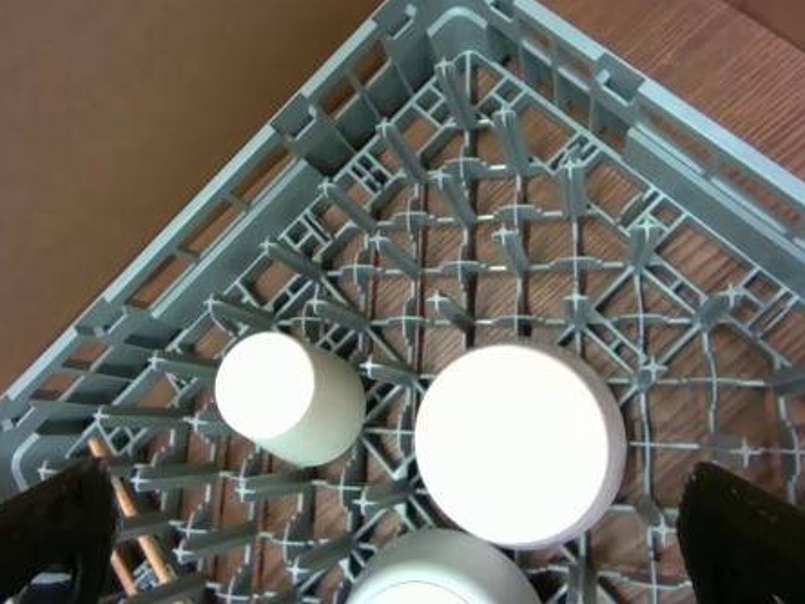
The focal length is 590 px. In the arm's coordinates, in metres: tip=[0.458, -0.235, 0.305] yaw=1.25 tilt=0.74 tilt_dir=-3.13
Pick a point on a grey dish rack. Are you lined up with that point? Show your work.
Grey dish rack: pixel (483, 194)
Going straight down, the gripper lands at: (519, 452)
Error right in the image: about -0.024 m
Error up in the image: about 0.173 m
Image right, in the arm's axes = (cos(yaw), sin(yaw)) = (cos(1.25), sin(1.25)) = (0.315, 0.949)
Image up, in the arm's axes = (-sin(yaw), cos(yaw)) = (-0.949, 0.315)
Move = error right * image right + error up * image up = -0.024 * (0.315, 0.949) + 0.173 * (-0.949, 0.315) = (-0.172, 0.032) m
Goal = tip + move = (0.458, -0.235) + (-0.172, 0.032) = (0.286, -0.203) m
Distance to move = sqrt((-0.172)^2 + 0.032^2) = 0.175 m
Lined up (within 0.02 m)? 0.175 >= 0.02, so no
